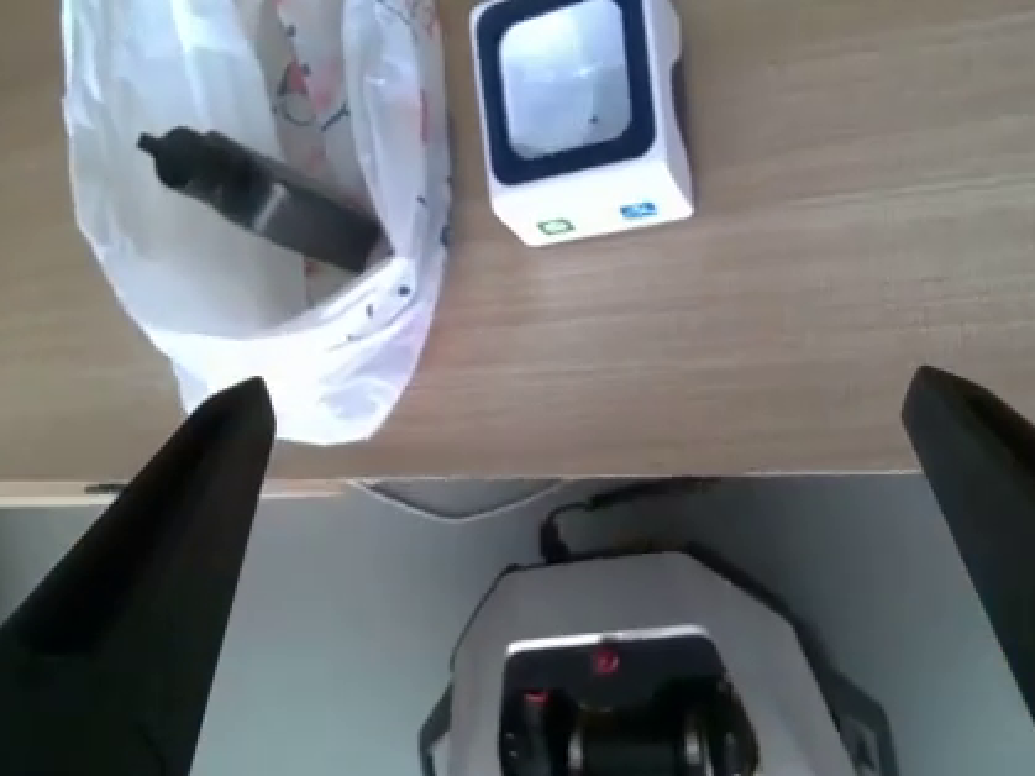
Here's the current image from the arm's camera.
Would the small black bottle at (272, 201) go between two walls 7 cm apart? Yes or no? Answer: Yes.
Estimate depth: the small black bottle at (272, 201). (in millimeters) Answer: 422 mm.
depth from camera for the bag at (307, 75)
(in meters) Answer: 0.513 m.
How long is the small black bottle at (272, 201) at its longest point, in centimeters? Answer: 14.1 cm.
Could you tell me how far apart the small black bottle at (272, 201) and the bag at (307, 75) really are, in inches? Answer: 5.6 in.
